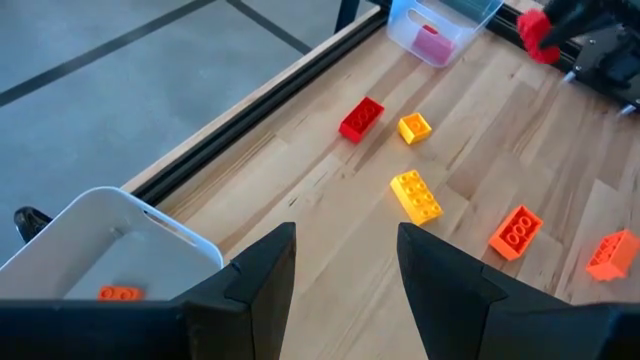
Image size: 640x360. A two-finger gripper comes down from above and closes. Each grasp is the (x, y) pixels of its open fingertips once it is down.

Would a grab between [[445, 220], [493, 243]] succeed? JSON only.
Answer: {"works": false, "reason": "finger_hits_object"}

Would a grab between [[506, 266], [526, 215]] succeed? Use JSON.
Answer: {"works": true}

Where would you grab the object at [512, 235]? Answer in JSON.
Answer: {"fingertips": [[491, 218], [529, 251]]}

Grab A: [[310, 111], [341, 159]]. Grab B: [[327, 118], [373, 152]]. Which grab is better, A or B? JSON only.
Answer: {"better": "B", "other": "misses"}

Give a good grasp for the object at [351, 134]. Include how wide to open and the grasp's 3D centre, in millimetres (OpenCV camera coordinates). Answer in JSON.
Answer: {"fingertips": [[344, 113], [377, 134]], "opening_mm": 55, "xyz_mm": [52, -81, 447]}

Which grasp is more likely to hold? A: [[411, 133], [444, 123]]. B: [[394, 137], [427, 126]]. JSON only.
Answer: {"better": "B", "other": "finger_hits_object"}

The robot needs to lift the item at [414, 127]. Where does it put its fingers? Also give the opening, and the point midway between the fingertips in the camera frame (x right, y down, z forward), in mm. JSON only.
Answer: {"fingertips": [[395, 112], [428, 152]], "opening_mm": 77, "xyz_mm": [125, -71, 454]}

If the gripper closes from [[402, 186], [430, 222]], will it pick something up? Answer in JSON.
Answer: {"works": false, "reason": "finger_hits_object"}

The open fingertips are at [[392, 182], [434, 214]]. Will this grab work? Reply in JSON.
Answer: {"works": false, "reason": "too_narrow"}

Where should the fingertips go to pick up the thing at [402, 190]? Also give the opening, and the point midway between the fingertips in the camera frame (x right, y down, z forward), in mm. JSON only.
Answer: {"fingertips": [[389, 199], [436, 197]], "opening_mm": 64, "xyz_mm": [112, 19, 402]}

